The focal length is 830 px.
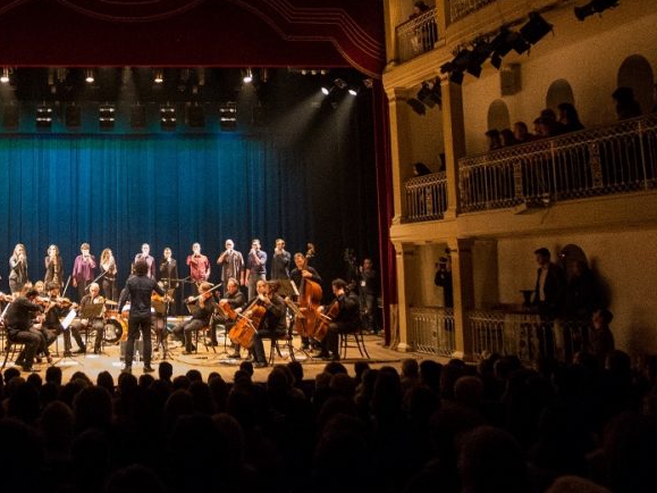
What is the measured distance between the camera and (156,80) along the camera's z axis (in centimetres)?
1863

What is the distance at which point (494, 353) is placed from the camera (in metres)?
13.1

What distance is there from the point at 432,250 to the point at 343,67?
3986 mm

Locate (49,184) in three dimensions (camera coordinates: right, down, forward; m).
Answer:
(-7.14, -1.56, 20.52)

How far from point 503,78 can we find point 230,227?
8532 mm

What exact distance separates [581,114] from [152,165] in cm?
1093

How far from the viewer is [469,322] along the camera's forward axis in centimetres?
1422

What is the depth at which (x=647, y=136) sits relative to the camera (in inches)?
429

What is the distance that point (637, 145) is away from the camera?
11.1 metres

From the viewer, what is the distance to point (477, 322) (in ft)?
46.3

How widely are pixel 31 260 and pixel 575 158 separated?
13.6 meters

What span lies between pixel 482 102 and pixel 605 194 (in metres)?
5.17

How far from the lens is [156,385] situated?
6.06 m

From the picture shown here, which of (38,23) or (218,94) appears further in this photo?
(218,94)

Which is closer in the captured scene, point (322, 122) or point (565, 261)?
point (565, 261)

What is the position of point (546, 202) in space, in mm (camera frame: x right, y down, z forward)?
(2793, -624, 12179)

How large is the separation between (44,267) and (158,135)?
452 cm

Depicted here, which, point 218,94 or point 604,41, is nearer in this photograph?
point 604,41

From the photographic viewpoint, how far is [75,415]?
4935 mm

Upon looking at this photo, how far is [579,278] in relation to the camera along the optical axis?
12.6m

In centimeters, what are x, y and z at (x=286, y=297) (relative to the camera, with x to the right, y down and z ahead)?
(-77, 85, 1458)
